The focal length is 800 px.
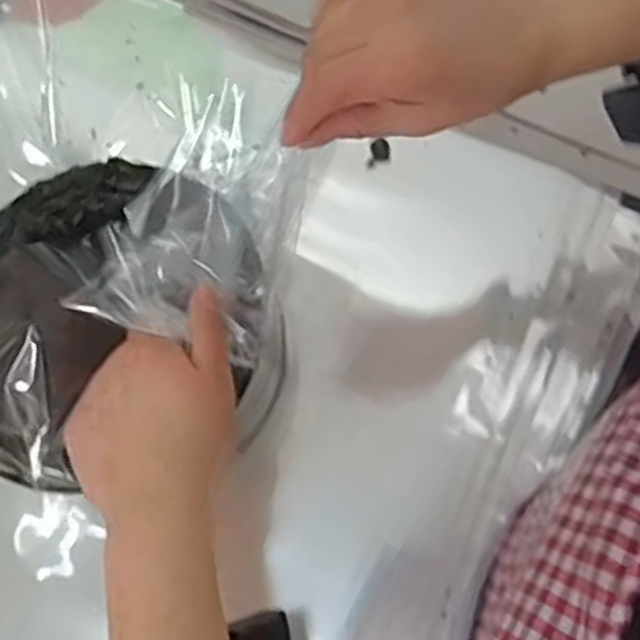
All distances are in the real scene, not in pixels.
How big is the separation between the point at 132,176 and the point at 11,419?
15.2cm

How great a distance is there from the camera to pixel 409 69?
12.09 inches

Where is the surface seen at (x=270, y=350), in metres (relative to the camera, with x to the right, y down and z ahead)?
(-0.032, 0.018, 0.547)

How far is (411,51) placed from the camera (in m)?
0.304

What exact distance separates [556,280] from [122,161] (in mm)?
372

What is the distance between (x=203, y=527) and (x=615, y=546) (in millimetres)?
202

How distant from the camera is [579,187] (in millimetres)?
592

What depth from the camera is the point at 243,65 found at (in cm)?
62.9

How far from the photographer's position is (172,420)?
41.2 cm

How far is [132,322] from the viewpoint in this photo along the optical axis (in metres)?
0.435

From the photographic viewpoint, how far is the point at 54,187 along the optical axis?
0.495 metres

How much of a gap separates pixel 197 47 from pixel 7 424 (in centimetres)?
33.9

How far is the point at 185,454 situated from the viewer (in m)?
0.406

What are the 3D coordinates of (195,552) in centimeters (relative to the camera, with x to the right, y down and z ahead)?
(-5.6, 10.4, 39.3)

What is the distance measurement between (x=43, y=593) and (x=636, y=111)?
17.23 inches

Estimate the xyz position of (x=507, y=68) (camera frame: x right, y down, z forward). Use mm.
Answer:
(81, -108, 326)

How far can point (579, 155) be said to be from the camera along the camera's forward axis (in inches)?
23.45
